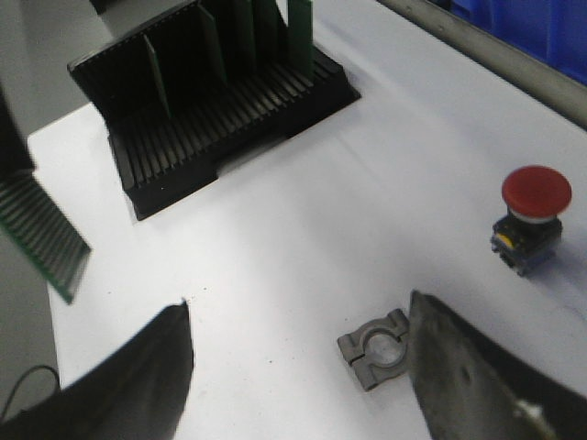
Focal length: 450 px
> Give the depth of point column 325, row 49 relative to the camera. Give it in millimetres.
Point column 325, row 49 sits about 542 mm away.
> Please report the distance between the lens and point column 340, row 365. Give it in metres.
Approximately 0.323 m.
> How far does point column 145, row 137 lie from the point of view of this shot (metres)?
I'd say 0.496 m.
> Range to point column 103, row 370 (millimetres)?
83 mm, roughly.
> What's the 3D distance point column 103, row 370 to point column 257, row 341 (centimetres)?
About 27.8 cm.
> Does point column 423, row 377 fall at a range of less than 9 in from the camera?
yes
